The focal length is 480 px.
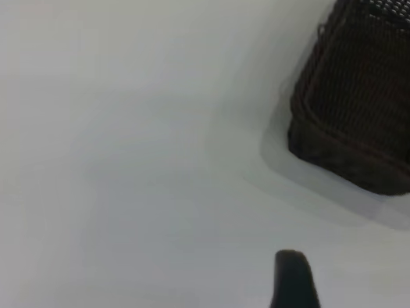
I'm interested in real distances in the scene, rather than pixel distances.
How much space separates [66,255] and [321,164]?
0.935ft

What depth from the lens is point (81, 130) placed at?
535 millimetres

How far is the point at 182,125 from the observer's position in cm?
55.3

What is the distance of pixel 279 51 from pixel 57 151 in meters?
0.300

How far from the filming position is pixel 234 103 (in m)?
0.575

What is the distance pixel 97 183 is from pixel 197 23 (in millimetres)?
248

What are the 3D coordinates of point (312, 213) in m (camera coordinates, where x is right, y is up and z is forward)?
(0.120, -0.066, 0.525)

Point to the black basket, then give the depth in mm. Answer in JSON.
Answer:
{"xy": [383, 96], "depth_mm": 565}

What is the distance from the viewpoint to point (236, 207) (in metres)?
0.518

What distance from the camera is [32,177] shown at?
507 mm

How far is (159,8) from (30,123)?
0.221 metres

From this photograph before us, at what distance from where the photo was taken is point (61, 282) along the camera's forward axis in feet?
1.529

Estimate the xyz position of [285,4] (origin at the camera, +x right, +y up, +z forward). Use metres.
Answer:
(0.108, 0.200, 0.651)

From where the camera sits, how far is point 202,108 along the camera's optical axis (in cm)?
56.6

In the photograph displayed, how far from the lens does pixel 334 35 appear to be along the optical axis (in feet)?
1.613
